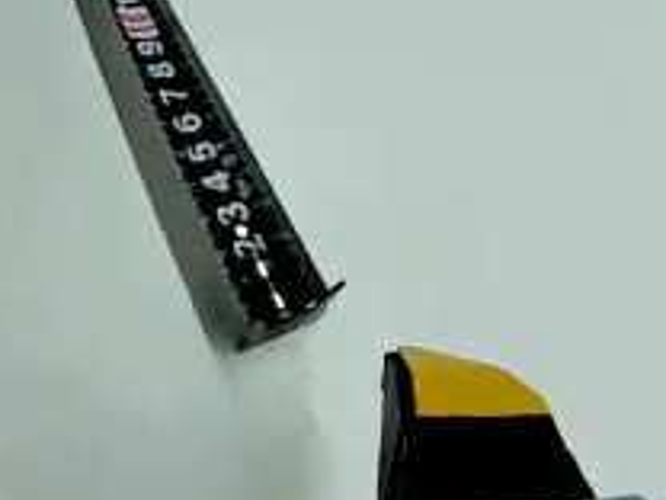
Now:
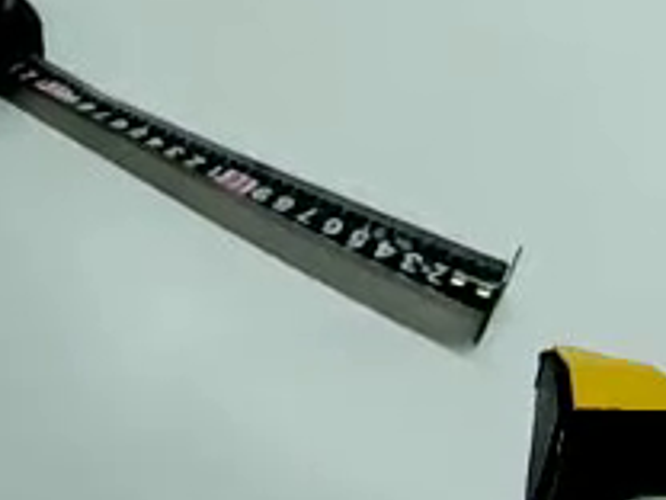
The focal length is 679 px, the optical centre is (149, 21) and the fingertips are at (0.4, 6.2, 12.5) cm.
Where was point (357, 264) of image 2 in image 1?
[177, 179]
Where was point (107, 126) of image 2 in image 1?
out of view
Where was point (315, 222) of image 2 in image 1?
[173, 108]
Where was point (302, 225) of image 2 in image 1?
[157, 104]
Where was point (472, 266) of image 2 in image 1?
[289, 264]
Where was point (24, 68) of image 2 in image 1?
out of view
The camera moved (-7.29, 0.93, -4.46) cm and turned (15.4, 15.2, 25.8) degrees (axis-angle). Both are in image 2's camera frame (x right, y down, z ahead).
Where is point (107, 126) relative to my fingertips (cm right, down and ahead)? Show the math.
Same point in image 1: out of view, so can't triangulate
Depth ≈ 27.1 cm
Right of the camera = (x − centre x) × depth ÷ focal length = (107 − 149) × 27.1 ÷ 679 = -1.7 cm
Down from the camera = (y − centre y) × depth ÷ focal length = (126 − 21) × 27.1 ÷ 679 = 4.2 cm
Offset = (right, down, depth) − fingertips = (-1.7, 4.2, 27.1) − (0.4, 6.2, 12.5) = (-2.1, -2.0, 14.6) cm
If I closed now, would that point be between the fingertips? no
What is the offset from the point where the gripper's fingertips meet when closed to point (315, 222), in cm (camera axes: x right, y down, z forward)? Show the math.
Same point in image 1: (173, 108)
Lens distortion: large, but it has little effect on this depth
With the camera's turn undone = (173, 108) rotated by (-15.4, -15.2, -25.8) degrees = (73, 324)
Parallax in x = 73 − 315 = -242 px
Pixels from centre = 73 − 149 = -76 px
Depth = (focal length × move right − pixels from centre × move ahead) ÷ parallax = (679 × (-7.29) − (-76) × (-4.46)) ÷ (-242) = (-4949.91 − 338.96) ÷ (-242) = -5288.87 ÷ (-242) = 21.9 cm
Right of the camera ≈ 5.6 cm
Down from the camera ≈ 6.8 cm
Offset = (right, down, depth) − fingertips = (5.6, 6.8, 21.9) − (0.4, 6.2, 12.5) = (5.2, 0.6, 9.4) cm
If I closed now, would that point be between the fingertips? no
